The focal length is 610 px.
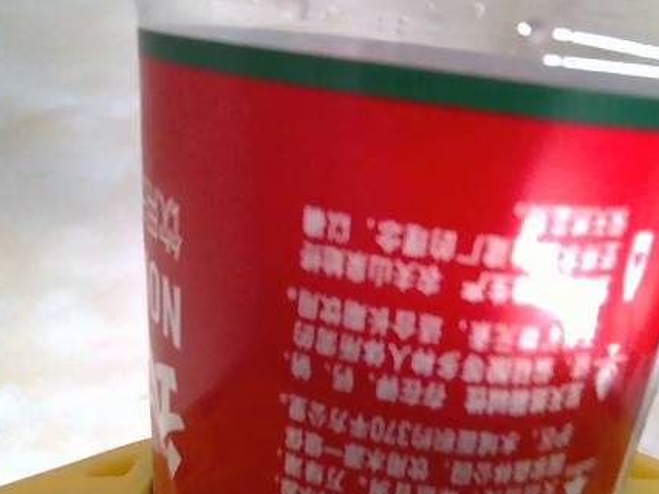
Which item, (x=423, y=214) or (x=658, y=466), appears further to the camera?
(x=658, y=466)

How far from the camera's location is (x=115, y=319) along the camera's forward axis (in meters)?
0.209

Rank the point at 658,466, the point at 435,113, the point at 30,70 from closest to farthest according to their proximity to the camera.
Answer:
the point at 435,113 → the point at 658,466 → the point at 30,70

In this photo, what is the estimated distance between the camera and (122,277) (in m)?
0.211

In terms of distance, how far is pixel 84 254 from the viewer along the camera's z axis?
20.3cm

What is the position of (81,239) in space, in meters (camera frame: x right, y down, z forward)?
(-0.081, -0.002, 0.203)

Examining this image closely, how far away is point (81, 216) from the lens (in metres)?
0.203

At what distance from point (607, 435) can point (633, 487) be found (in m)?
0.029

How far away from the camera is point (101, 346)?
20.5 cm

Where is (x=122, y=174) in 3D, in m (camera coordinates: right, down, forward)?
(-0.070, -0.025, 0.212)

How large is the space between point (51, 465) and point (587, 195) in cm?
19.8

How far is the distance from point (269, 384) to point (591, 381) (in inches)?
1.06

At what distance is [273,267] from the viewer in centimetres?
5.0

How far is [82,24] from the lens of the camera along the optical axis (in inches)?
8.08

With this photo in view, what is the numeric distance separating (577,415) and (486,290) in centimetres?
1.5

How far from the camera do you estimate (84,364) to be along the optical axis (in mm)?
202

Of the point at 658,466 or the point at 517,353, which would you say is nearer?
the point at 517,353

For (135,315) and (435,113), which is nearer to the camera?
(435,113)

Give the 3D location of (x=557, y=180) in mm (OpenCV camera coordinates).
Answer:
(16, -5, 42)

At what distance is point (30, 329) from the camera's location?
0.192m

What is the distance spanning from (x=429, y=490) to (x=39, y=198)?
0.180m

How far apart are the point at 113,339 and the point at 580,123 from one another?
19.3 cm

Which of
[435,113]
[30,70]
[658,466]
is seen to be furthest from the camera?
[30,70]
